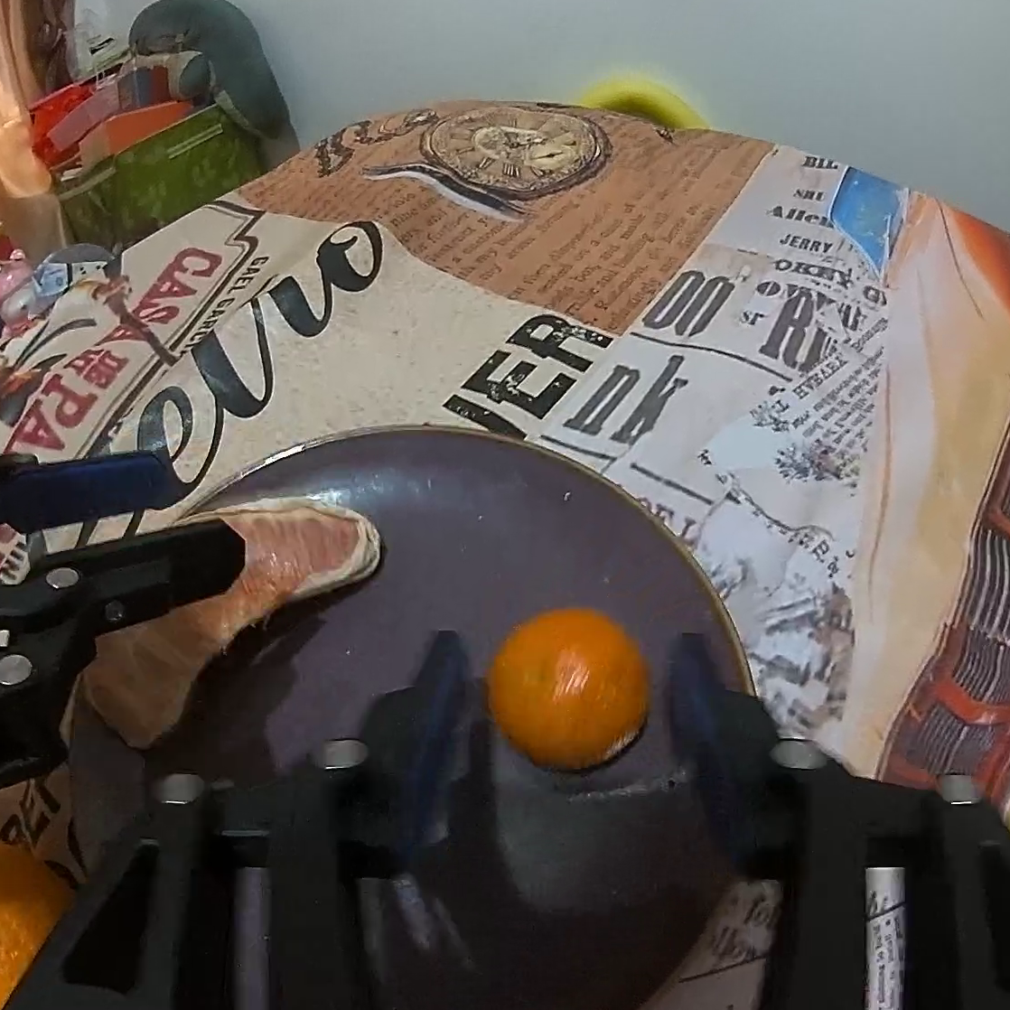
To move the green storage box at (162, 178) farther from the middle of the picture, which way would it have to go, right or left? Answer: left
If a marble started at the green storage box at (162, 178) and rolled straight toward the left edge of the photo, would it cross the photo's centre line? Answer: no
